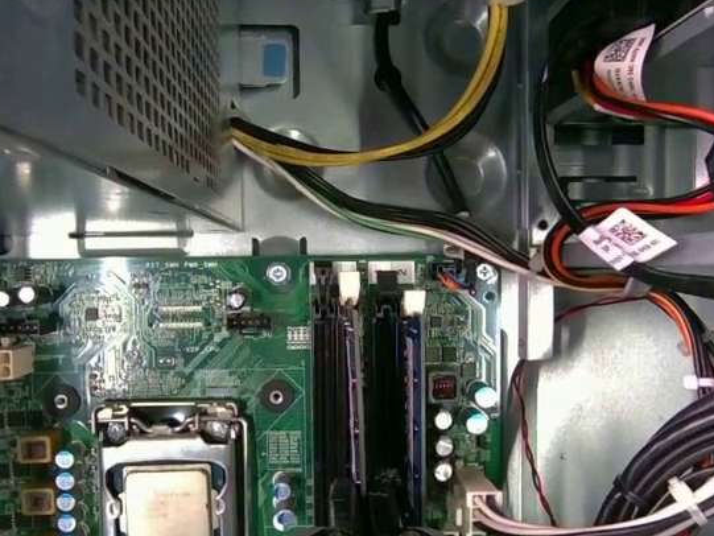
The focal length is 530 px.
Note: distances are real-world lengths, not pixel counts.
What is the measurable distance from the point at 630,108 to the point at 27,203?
0.446ft

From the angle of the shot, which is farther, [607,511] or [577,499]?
[577,499]

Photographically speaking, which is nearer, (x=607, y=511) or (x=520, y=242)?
(x=607, y=511)

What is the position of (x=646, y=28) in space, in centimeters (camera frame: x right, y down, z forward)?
(6.8, -5.7, 12.8)

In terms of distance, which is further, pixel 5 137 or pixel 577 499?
pixel 577 499

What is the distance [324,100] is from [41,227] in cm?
10.5

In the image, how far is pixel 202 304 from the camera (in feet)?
0.592

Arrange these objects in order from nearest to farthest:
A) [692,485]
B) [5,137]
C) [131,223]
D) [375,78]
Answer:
[5,137]
[692,485]
[131,223]
[375,78]

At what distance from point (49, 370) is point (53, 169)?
0.142 meters

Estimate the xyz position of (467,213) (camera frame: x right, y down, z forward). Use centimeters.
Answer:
(4.0, -2.0, 19.1)

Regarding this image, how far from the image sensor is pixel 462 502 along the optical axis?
0.167 m

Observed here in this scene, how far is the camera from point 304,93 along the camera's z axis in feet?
0.635

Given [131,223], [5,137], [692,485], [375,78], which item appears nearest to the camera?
[5,137]

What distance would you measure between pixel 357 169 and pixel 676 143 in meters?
0.119

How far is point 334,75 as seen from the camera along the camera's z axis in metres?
0.194

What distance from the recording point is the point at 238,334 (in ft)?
0.594

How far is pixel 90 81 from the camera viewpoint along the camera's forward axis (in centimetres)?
6.2

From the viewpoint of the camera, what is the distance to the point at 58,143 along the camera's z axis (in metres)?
0.054

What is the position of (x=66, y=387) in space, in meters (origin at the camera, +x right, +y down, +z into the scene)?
(-0.101, 0.042, 0.176)

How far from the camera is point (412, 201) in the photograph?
19.5 centimetres

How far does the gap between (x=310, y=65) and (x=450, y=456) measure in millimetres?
148

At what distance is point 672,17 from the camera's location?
0.410 feet

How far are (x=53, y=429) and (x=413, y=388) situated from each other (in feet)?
0.408
